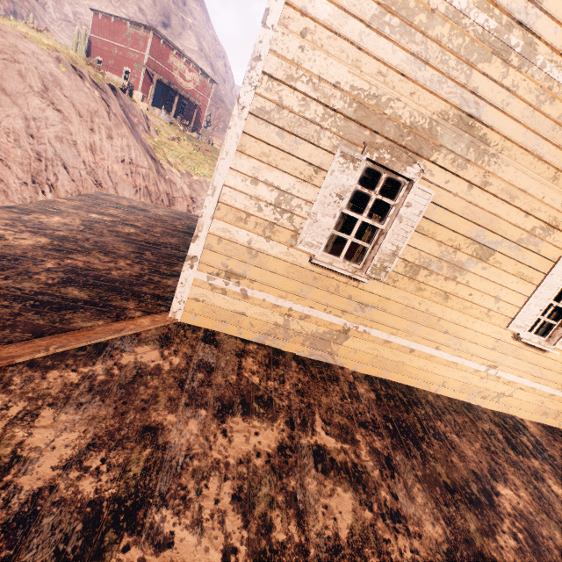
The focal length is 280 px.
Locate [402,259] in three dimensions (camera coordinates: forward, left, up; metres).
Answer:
(4.15, -1.80, 0.32)

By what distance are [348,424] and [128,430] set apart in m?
2.61

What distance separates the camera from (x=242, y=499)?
8.14ft

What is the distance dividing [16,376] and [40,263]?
256 cm

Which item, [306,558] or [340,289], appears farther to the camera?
[340,289]

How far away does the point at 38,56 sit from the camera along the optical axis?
45.5 ft

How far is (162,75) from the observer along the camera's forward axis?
2747cm

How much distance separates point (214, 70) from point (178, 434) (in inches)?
2993

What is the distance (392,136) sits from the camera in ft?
11.5

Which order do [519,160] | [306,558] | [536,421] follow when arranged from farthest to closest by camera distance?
[536,421] → [519,160] → [306,558]

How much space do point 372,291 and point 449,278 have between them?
123cm

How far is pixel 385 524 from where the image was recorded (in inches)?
110

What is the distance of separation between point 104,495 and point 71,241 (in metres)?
5.05

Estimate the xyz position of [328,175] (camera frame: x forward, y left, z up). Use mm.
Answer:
(3537, -602, 1332)

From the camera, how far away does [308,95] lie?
323cm

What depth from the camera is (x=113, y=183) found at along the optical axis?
50.0ft

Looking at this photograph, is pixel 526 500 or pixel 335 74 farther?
pixel 526 500

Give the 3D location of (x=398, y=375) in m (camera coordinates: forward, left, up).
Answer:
(4.99, -2.08, -1.68)

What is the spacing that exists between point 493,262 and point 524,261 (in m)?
0.52

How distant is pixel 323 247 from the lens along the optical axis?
12.6ft

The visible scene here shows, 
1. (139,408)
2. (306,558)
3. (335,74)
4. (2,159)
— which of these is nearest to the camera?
(306,558)

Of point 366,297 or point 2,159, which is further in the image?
point 2,159

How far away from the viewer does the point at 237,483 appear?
257 cm
